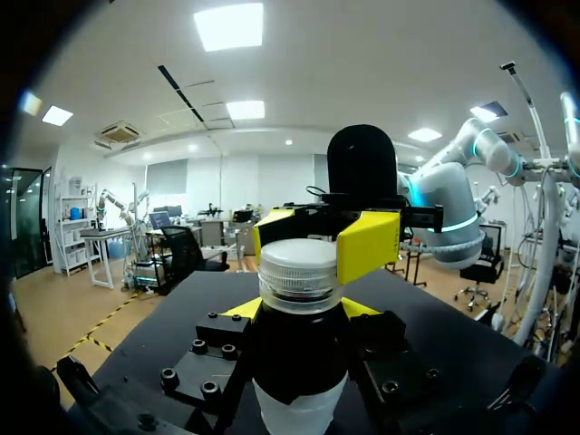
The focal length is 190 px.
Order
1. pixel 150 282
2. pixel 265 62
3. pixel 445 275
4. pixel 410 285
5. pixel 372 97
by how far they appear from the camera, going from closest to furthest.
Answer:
pixel 410 285 → pixel 265 62 → pixel 150 282 → pixel 372 97 → pixel 445 275

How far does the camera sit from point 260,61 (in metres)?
1.322

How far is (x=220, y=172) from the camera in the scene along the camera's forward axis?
12.369ft

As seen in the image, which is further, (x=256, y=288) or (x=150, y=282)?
(x=150, y=282)

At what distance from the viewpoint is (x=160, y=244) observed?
6.132ft

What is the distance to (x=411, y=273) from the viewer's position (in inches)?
103.80

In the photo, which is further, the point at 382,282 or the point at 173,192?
the point at 173,192

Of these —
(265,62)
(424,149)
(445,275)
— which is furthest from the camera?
(424,149)

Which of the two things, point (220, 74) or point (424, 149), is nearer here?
point (220, 74)

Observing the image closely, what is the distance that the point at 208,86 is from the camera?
1587 mm

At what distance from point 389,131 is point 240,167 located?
3.043 m

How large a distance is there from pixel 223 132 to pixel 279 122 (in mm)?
942

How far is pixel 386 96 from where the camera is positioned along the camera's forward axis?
6.101 ft

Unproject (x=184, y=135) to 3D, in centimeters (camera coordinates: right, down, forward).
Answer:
(-193.1, -152.9, 264.2)

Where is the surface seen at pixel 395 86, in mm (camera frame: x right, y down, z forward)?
(1162, -1621, 1603)

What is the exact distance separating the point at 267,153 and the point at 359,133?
4.032 meters

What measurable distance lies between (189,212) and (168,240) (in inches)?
100.63

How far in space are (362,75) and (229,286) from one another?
7.364 ft

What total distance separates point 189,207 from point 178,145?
1406 mm

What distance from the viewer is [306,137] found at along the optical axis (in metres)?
3.199

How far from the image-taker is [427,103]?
5.816ft

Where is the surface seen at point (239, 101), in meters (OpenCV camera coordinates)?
(-0.731, -1.570, 2.027)

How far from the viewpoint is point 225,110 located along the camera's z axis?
2.204 meters
